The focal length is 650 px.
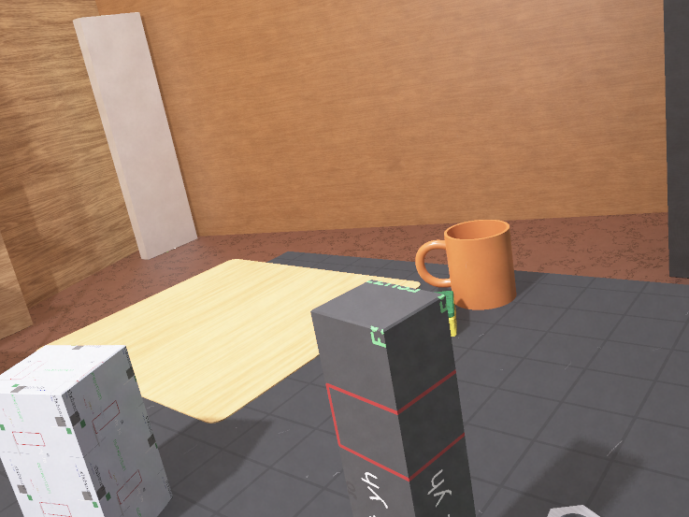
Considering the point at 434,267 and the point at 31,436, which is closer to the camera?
the point at 31,436

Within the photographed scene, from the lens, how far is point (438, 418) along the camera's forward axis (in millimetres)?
275

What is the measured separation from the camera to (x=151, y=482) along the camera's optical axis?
45.7cm

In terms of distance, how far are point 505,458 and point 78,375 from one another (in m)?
0.290

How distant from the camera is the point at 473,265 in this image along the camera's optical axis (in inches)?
26.56

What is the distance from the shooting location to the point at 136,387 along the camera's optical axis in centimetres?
44.7

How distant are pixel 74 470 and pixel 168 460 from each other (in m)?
0.127

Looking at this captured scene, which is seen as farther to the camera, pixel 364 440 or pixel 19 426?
pixel 19 426

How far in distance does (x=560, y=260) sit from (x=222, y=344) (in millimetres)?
2133

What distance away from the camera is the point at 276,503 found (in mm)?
452

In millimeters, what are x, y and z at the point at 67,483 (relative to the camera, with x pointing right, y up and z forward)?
(-175, -143, 412)

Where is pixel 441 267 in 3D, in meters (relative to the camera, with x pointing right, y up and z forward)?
(0.124, -0.012, 0.828)

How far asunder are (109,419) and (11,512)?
15.5cm

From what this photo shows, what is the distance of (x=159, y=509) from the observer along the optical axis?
0.463 metres

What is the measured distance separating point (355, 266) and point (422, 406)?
62.5cm

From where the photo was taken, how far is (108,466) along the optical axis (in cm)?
41.8

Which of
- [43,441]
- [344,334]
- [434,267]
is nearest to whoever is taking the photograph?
[344,334]

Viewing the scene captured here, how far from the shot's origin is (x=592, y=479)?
1.378 ft

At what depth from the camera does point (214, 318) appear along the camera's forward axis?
0.798 m

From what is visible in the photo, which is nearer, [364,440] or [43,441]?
[364,440]

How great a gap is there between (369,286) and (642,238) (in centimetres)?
266.8

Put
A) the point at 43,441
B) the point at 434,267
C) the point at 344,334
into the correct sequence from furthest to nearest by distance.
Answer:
the point at 434,267
the point at 43,441
the point at 344,334

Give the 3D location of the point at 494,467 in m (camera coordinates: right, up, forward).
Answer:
(0.103, -0.144, 0.447)
